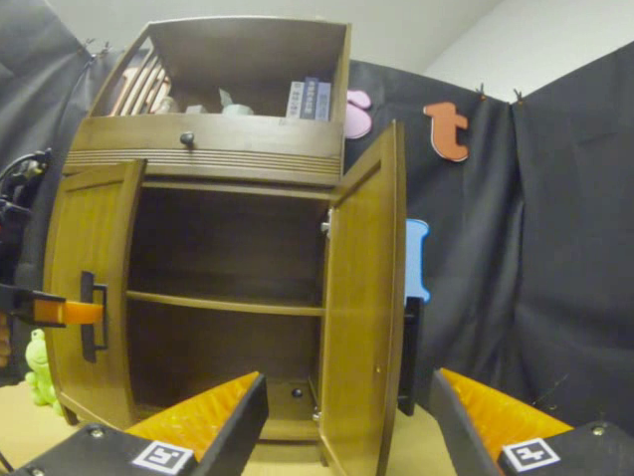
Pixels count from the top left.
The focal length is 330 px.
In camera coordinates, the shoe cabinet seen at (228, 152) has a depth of 53.7 centimeters.
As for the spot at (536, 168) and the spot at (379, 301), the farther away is the spot at (536, 168).
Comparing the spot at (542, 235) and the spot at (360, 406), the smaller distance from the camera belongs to the spot at (360, 406).
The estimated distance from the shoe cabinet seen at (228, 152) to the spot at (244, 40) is 50.0 centimeters.
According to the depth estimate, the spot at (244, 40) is 72.6 centimeters from the camera.
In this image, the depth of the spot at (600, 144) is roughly 72.8 centimeters.
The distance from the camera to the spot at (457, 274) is 98.2 centimeters.
